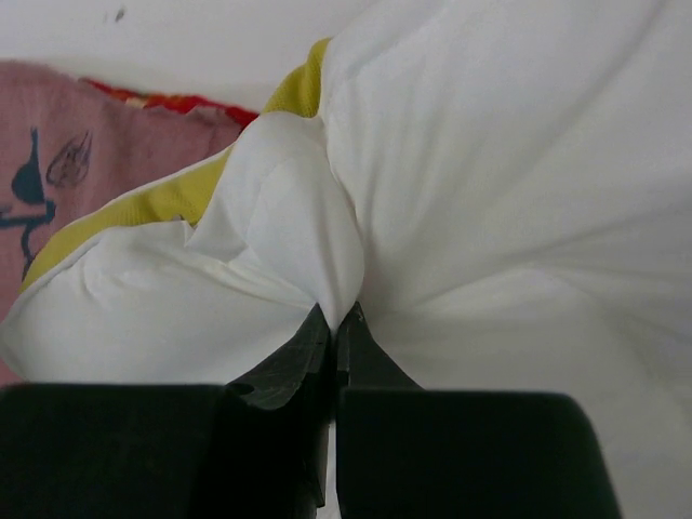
Tell me how far into the scene the spot at pixel (x=310, y=493) sits, measured from the camera. Measure in cm.
=> 7.3 centimetres
Tell me how far into the scene the spot at pixel (x=258, y=43) sits, measured from the camera. Measure in cm.
=> 34.2 centimetres
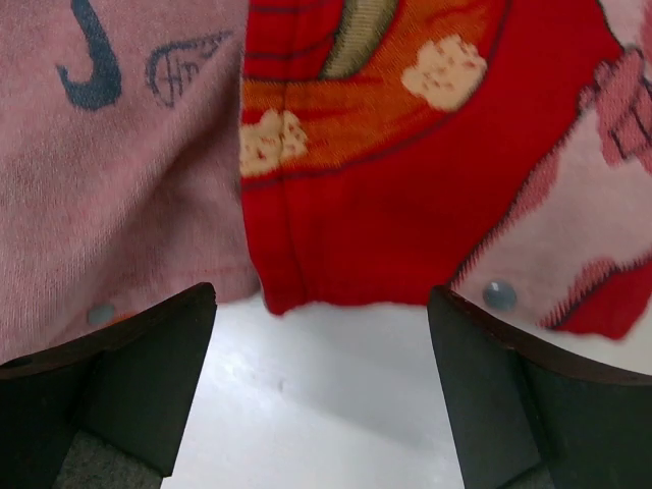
Tell me how far into the scene the spot at pixel (x=521, y=378) sits, measured from the camera. Measure in cm.
=> 7.4 centimetres
Tell me how far into the scene the snap button at (x=499, y=295) sits, measured from the camera. Measure in cm.
=> 18.5 centimetres
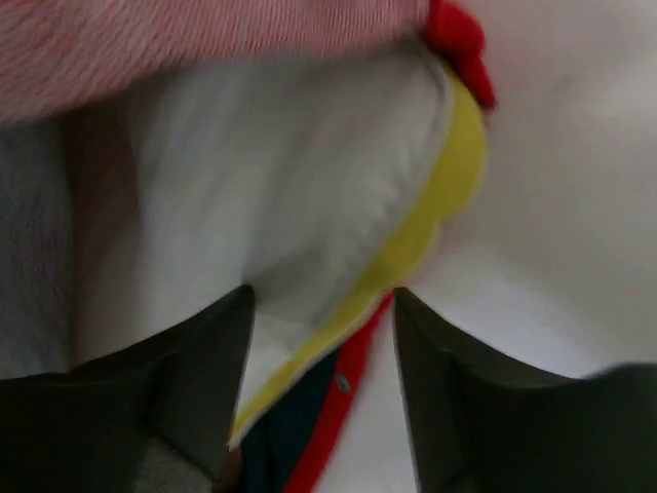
Tell me how far into the scene the pillow at (x=277, y=176) sits, measured from the camera. Measure in cm.
=> 13.8 centimetres
Tell me how far into the scene the spot at pixel (x=275, y=196) sits, measured from the camera. Measure in cm.
=> 13.8 centimetres
